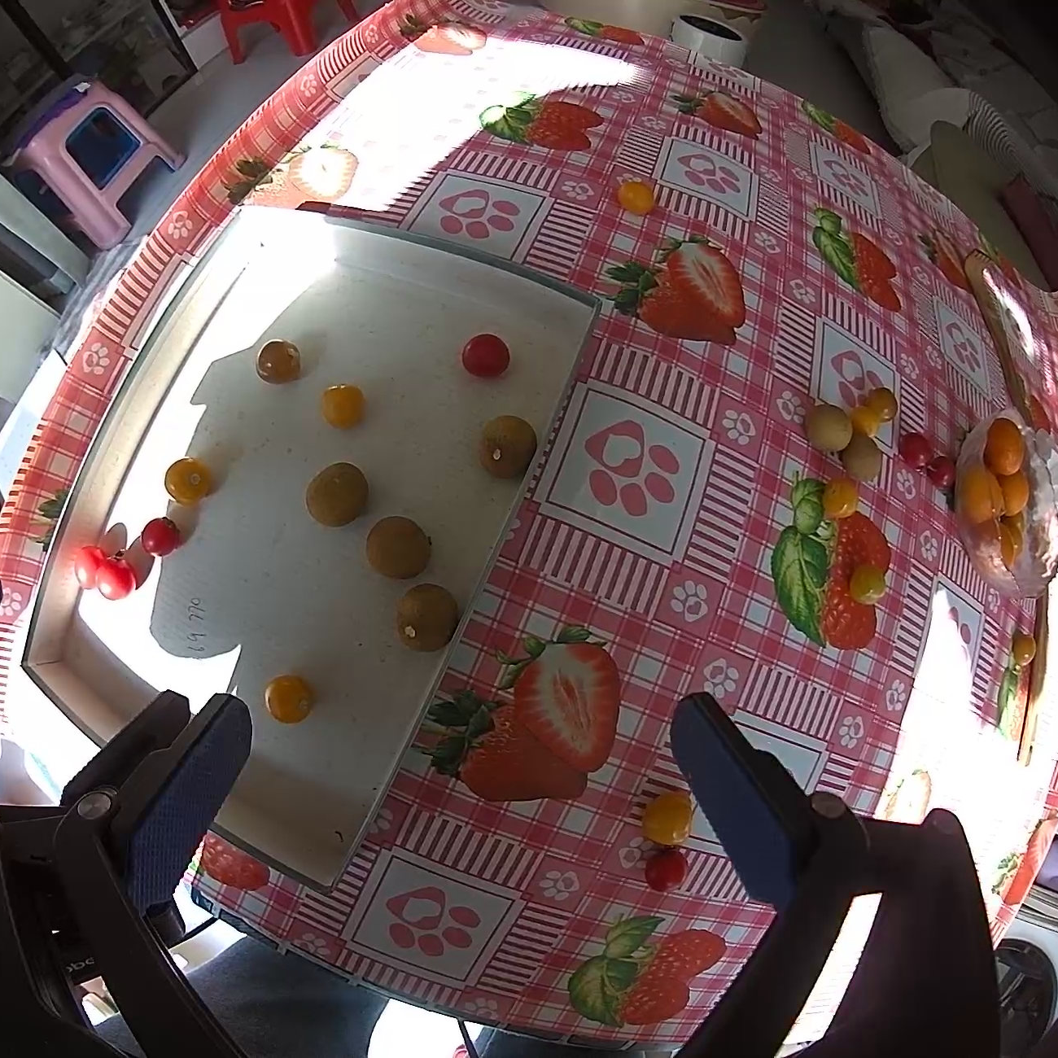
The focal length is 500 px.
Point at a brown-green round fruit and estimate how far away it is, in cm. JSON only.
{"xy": [338, 494], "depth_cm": 20.6}
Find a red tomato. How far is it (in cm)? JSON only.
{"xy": [487, 354], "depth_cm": 21.5}
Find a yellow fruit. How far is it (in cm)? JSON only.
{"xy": [667, 820], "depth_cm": 19.0}
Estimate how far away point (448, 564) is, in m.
0.220
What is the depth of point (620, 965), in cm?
19.3
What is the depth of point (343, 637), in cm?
21.9
